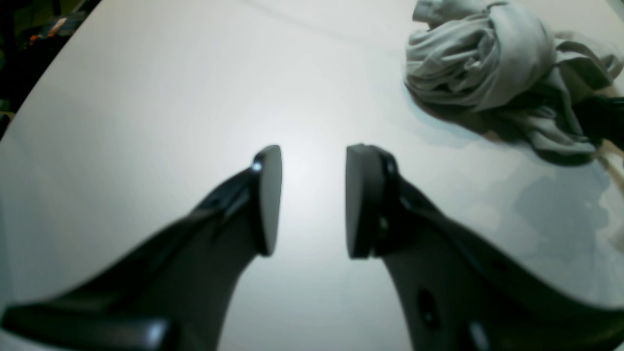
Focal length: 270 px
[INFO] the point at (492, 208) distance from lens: 24.6 cm.
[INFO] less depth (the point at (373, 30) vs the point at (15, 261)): The point at (15, 261).
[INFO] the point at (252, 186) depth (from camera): 8.8 cm.
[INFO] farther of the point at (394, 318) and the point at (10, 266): The point at (10, 266).
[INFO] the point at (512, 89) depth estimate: 24.2 cm.
